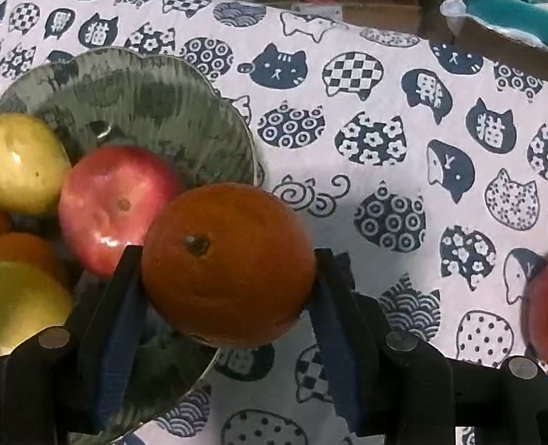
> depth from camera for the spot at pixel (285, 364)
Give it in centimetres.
20.3 centimeters.
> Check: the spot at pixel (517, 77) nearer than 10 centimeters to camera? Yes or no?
No.
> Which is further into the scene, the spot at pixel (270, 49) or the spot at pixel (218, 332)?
The spot at pixel (270, 49).
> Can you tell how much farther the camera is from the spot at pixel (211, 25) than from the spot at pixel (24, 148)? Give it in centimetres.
6.3 centimeters.
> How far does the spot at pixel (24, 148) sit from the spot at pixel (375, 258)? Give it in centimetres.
21.1 centimeters.
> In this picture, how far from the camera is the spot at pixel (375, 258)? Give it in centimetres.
21.7 centimeters.
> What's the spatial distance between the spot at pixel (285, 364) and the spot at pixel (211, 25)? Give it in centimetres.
23.5 centimeters.
